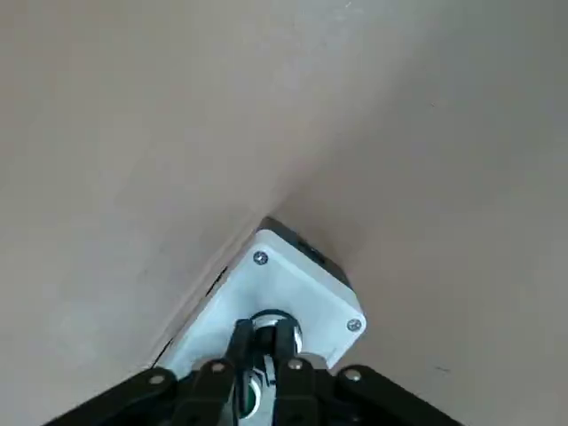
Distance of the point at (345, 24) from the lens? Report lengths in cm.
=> 20.2
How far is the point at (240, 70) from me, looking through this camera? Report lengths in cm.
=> 20.7
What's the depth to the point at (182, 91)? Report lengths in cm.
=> 21.0
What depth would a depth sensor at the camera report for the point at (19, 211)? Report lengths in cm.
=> 22.5
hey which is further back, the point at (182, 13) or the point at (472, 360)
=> point at (472, 360)
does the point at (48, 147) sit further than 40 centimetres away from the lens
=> No
